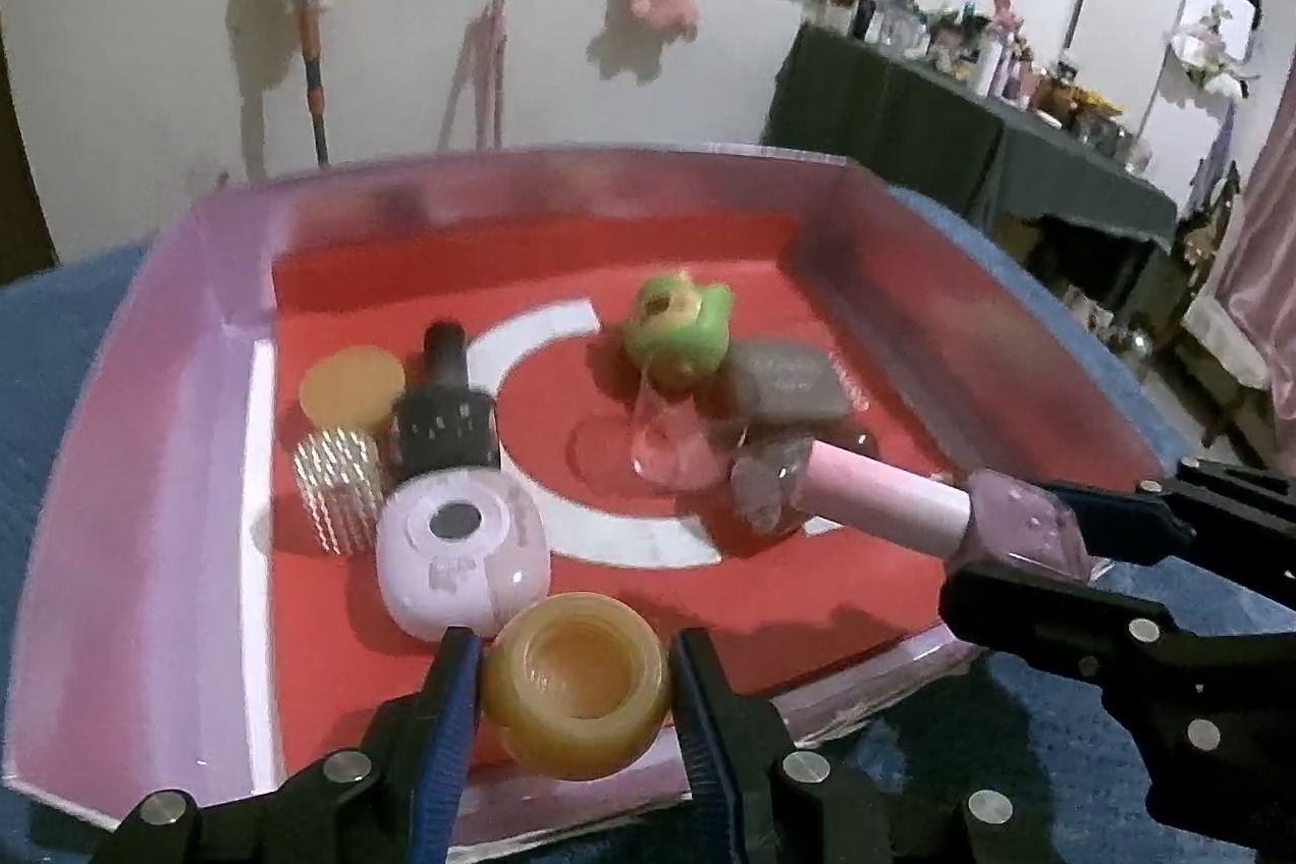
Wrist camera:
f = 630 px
The true width of the small amber jar is 3.4 centimeters.
Depth comparison of the pink tray and the green frog toy: the farther is the green frog toy.
The nearer to the camera, of the silver cylinder and the black bottle, is the silver cylinder.
The photo places the small amber jar at a depth of 10.5 centimeters.
The photo places the lilac case at a depth of 15.3 centimeters.
Measured from the camera, the amber lid is 20.4 centimeters away.
In the real world, the longest dimension of the silver cylinder is about 3.7 centimeters.
The Euclidean distance from the lilac case at (462, 560) to the silver cylinder at (339, 494) measures 4.2 centimeters.
